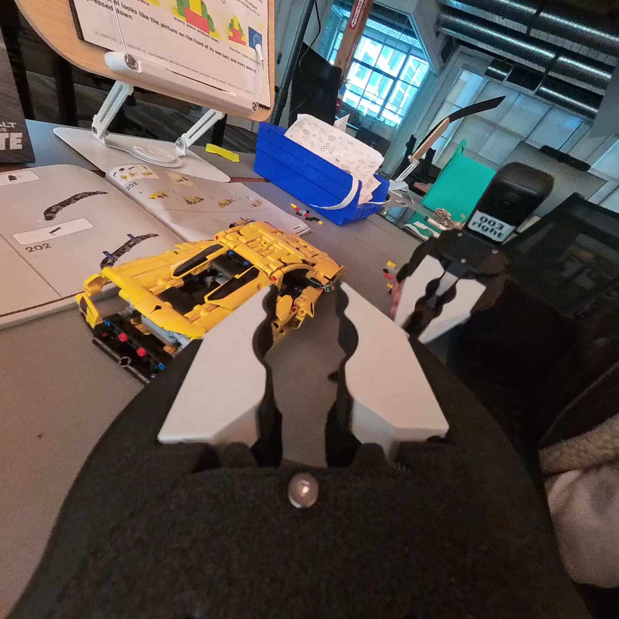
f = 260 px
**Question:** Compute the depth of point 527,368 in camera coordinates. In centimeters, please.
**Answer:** Close to 36 centimeters.

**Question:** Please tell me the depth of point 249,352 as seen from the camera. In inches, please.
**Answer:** Maybe 3 inches.

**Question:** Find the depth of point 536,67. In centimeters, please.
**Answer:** Roughly 436 centimeters from the viewpoint.

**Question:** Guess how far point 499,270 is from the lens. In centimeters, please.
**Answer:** Estimated at 27 centimeters.

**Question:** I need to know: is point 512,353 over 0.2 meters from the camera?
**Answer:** yes

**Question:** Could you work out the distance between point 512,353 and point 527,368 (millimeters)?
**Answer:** Approximately 26 millimeters.

